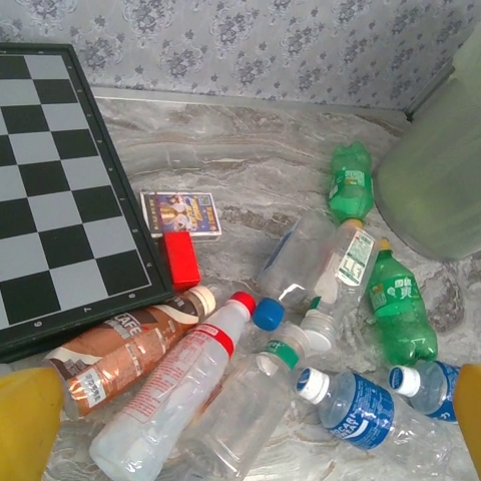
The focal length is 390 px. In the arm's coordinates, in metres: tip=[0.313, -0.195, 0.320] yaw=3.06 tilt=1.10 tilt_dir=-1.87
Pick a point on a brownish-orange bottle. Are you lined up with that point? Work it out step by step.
Brownish-orange bottle: pixel (101, 361)
Where the gripper would land if lowered vertically: (124, 469)
Gap right in the picture: about -0.031 m
Gap up in the picture: about 0.073 m
Picture right, in the arm's axes = (cos(yaw), sin(yaw)) = (cos(3.06), sin(3.06)) = (-0.997, 0.082)
Picture up, in the arm's axes = (-sin(yaw), cos(yaw)) = (-0.082, -0.997)
Move = gap right * picture right + gap up * picture up = -0.031 * (-0.997, 0.082) + 0.073 * (-0.082, -0.997) = (0.025, -0.075) m
Goal = tip + move = (0.313, -0.195) + (0.025, -0.075) = (0.338, -0.270) m
Length of the move = sqrt(0.025^2 + (-0.075)^2) = 0.079 m
Lined up (within 0.02 m)? 0.079 >= 0.02, so no
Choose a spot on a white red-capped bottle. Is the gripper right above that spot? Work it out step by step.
White red-capped bottle: pixel (132, 446)
Where the gripper would land if lowered vertically: (124, 469)
Gap right in the picture: about 0.003 m
Gap up in the picture: about 0.014 m
Picture right, in the arm's axes = (cos(yaw), sin(yaw)) = (cos(3.06), sin(3.06)) = (-0.997, 0.082)
Picture up, in the arm's axes = (-sin(yaw), cos(yaw)) = (-0.082, -0.997)
Move = gap right * picture right + gap up * picture up = 0.003 * (-0.997, 0.082) + 0.014 * (-0.082, -0.997) = (-0.004, -0.014) m
Goal = tip + move = (0.313, -0.195) + (-0.004, -0.014) = (0.309, -0.209) m
Length of the move = sqrt((-0.004)^2 + (-0.014)^2) = 0.015 m
Lined up (within 0.02 m)? 0.015 < 0.02, so yes
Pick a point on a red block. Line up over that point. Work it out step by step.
Red block: pixel (177, 246)
Where the gripper would land if lowered vertically: (124, 469)
Gap right in the picture: about 0.021 m
Gap up in the picture: about 0.210 m
Picture right, in the arm's axes = (cos(yaw), sin(yaw)) = (cos(3.06), sin(3.06)) = (-0.997, 0.082)
Picture up, in the arm's axes = (-sin(yaw), cos(yaw)) = (-0.082, -0.997)
Move = gap right * picture right + gap up * picture up = 0.021 * (-0.997, 0.082) + 0.210 * (-0.082, -0.997) = (-0.038, -0.208) m
Goal = tip + move = (0.313, -0.195) + (-0.038, -0.208) = (0.275, -0.403) m
Length of the move = sqrt((-0.038)^2 + (-0.208)^2) = 0.211 m
Lined up before moving (within 0.02 m)? 0.211 >= 0.02, so no
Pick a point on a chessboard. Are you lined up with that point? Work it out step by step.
Chessboard: pixel (41, 250)
Where the gripper would land if lowered vertically: (124, 469)
Gap right in the picture: about -0.102 m
Gap up in the picture: about 0.168 m
Picture right, in the arm's axes = (cos(yaw), sin(yaw)) = (cos(3.06), sin(3.06)) = (-0.997, 0.082)
Picture up, in the arm's axes = (-sin(yaw), cos(yaw)) = (-0.082, -0.997)
Move = gap right * picture right + gap up * picture up = -0.102 * (-0.997, 0.082) + 0.168 * (-0.082, -0.997) = (0.088, -0.176) m
Goal = tip + move = (0.313, -0.195) + (0.088, -0.176) = (0.401, -0.371) m
Length of the move = sqrt(0.088^2 + (-0.176)^2) = 0.197 m
Lined up (within 0.02 m)? 0.197 >= 0.02, so no
